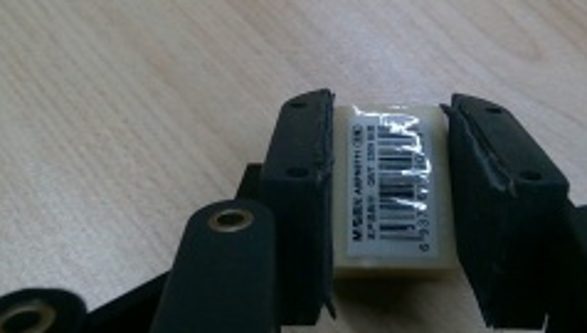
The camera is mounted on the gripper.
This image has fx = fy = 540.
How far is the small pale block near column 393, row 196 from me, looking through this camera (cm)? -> 9.0 cm
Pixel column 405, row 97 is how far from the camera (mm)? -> 120 mm
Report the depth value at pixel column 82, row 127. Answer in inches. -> 4.9 in
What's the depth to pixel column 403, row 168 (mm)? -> 92 mm
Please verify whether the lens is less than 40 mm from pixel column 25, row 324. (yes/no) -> No
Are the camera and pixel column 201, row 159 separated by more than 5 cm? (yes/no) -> Yes
